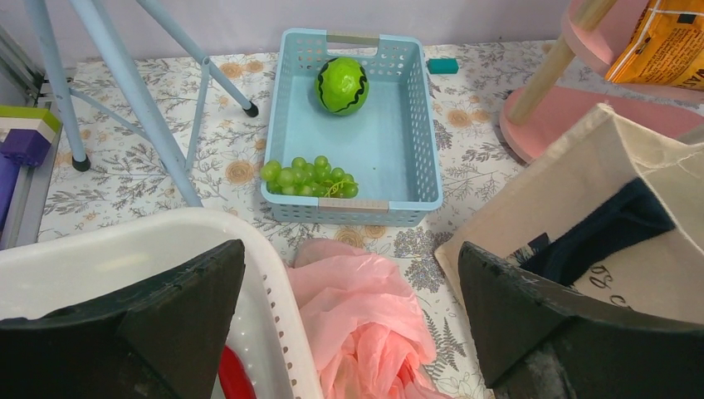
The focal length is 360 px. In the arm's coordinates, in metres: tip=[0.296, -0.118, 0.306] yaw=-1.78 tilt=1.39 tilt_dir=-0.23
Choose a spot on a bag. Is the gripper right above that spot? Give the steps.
Bag: at (609, 154)
Spot straight below the gripper: (333, 312)
Gap right in the picture ≈ 0.178 m
Gap up in the picture ≈ 0.089 m
Picture right, in the arm's axes = (cos(yaw), sin(yaw)) = (cos(-1.78), sin(-1.78)) = (-0.208, -0.978)
Picture up, in the arm's axes = (-sin(yaw), cos(yaw)) = (0.978, -0.208)
Move = gap right × picture right + gap up × picture up = 0.178 × (-0.208, -0.978) + 0.089 × (0.978, -0.208) = (0.050, -0.193) m
Goal = tip + move = (0.296, -0.118) + (0.050, -0.193) = (0.346, -0.311) m
Distance to move = √(0.050² + (-0.193)²) = 0.199 m
Lined up (within 0.02 m)? 0.199 ≥ 0.02, so no
